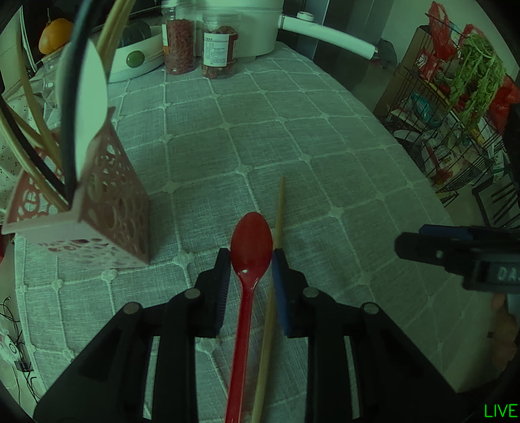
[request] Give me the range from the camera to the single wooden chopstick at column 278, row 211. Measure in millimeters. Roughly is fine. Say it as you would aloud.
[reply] One hundred seventy-nine millimetres
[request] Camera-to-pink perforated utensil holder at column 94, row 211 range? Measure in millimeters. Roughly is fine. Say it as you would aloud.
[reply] Seventy-two millimetres
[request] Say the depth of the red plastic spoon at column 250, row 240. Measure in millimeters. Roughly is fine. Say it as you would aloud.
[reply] One hundred twenty-four millimetres
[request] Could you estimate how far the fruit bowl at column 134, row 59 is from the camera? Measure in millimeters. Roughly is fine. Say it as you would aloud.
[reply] One hundred ninety-four millimetres
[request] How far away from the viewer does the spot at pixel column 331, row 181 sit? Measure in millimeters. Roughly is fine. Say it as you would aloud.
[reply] Two hundred five millimetres
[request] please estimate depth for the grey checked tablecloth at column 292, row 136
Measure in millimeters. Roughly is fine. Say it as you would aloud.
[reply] Two hundred twenty-nine millimetres
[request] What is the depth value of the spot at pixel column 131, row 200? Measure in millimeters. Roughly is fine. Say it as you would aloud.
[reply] One hundred twenty-five millimetres
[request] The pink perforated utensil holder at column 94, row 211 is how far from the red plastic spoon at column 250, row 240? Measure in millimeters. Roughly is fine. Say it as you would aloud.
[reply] Ninety millimetres
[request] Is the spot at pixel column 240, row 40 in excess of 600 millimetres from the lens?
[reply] No
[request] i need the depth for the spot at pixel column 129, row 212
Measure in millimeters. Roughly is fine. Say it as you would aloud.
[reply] One hundred nineteen millimetres
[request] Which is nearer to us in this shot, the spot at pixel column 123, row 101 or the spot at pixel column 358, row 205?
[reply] The spot at pixel column 358, row 205
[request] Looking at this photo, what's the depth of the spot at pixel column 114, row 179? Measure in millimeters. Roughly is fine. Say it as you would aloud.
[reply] Ninety-eight millimetres
